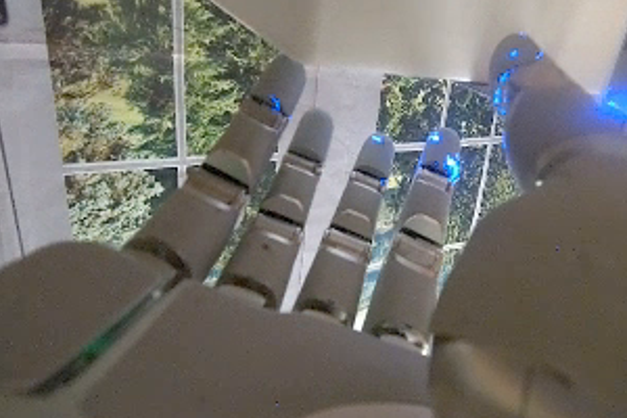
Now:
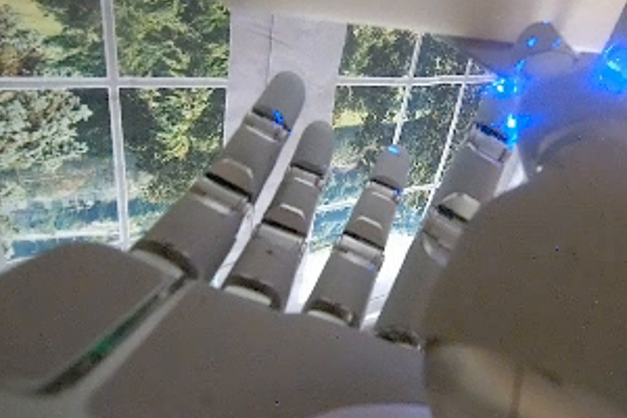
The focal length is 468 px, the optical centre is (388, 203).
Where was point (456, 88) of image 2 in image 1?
[483, 149]
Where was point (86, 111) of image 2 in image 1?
[159, 188]
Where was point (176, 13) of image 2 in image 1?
[235, 99]
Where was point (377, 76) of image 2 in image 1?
[408, 142]
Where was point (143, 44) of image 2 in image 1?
[207, 128]
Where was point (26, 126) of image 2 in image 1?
[109, 203]
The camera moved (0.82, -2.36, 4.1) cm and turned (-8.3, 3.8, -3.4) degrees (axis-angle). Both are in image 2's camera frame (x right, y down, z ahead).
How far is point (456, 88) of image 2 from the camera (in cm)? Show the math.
In image 1: (483, 149)
Lens distortion: small, but non-square pixels can throw off triangulation
Depth by eye ≈ 76.3 cm
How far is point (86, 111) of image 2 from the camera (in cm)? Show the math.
In image 1: (159, 188)
Lens distortion: small, but non-square pixels can throw off triangulation
Depth by eye ≈ 46.8 cm
